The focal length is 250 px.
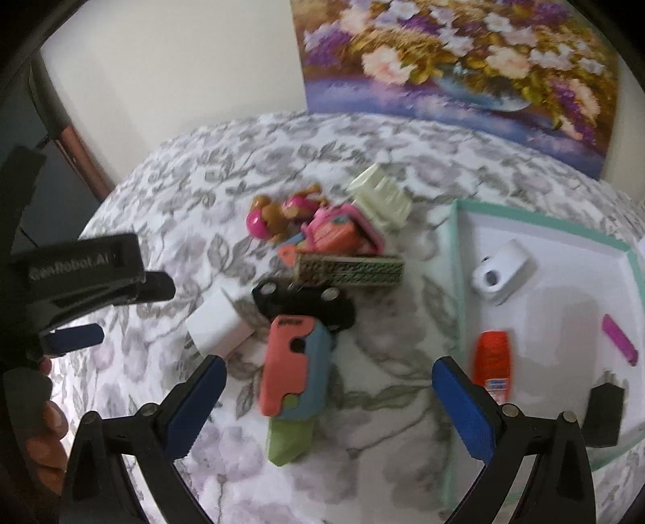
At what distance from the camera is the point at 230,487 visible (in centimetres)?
12.4

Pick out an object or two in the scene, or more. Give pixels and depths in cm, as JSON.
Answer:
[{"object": "black toy car", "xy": [306, 302], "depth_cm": 15.9}, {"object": "mint-rimmed white tray", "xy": [459, 282], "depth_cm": 16.1}]

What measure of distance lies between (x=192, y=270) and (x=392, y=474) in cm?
24.9

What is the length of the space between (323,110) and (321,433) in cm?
47.1

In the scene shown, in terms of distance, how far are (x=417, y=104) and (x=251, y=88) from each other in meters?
0.338

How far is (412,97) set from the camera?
0.983 feet

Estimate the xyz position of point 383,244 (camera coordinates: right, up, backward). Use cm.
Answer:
(4.3, 3.0, -18.4)

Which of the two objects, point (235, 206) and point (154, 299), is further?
point (235, 206)

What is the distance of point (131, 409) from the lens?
16.0cm

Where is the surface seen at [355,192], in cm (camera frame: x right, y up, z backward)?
(2.4, 7.5, -19.2)

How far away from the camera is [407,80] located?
27.9 cm

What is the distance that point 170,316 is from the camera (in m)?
0.205

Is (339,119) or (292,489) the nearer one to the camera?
(292,489)

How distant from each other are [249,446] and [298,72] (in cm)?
54.7

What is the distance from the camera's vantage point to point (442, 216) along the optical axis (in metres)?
0.213

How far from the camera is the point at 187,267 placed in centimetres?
23.1

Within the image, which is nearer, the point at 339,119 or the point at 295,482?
the point at 295,482

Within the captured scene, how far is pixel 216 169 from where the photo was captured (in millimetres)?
332
